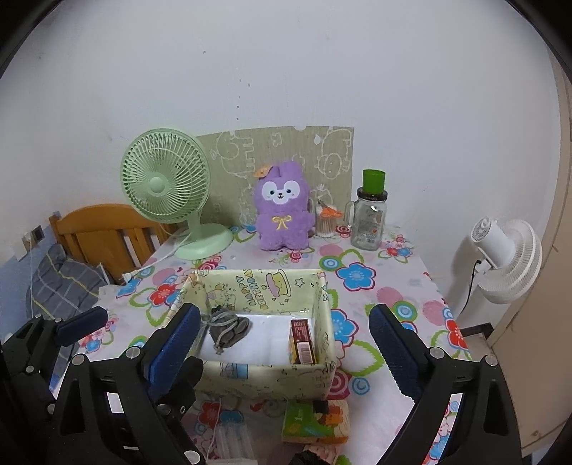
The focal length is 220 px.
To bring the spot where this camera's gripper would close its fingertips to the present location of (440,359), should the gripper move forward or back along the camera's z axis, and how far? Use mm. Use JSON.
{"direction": "back", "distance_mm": 71}

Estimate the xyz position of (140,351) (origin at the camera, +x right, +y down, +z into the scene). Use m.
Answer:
(-0.057, 0.042, 0.066)

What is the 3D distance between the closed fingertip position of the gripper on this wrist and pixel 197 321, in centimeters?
5.3

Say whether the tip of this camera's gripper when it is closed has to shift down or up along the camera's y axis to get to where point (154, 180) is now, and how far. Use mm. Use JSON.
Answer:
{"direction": "up", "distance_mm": 164}

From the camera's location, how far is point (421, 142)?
48.0 centimetres

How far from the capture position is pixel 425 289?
0.376 meters

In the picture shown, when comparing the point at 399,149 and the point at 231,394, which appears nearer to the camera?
the point at 231,394

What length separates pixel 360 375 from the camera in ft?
0.817

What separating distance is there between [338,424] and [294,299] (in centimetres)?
19.2

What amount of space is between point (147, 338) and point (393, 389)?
398 mm

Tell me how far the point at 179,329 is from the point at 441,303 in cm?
43.8

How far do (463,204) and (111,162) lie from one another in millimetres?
1243

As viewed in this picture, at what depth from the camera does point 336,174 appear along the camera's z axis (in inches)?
22.21

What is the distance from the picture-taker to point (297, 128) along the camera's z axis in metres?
0.513

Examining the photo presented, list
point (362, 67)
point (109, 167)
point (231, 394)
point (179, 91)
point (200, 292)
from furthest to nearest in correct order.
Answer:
point (109, 167) → point (179, 91) → point (362, 67) → point (200, 292) → point (231, 394)

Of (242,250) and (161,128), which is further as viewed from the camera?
(242,250)

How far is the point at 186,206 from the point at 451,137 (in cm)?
73.8

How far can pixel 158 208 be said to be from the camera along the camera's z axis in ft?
1.349

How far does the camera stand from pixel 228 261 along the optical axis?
0.508 meters

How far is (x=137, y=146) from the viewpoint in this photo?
0.342 metres

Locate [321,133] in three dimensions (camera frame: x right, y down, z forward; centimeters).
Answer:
(9.7, -28.8, 51.2)

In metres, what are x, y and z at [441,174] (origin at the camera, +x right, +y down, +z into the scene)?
(0.474, -0.212, 0.514)

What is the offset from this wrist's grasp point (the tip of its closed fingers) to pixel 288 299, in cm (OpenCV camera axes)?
(0.6, 4.5, 19.4)

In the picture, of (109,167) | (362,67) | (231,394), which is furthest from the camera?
(109,167)

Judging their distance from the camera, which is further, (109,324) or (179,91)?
(179,91)

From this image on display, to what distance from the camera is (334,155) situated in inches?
21.19

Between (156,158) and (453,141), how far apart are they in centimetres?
77.4
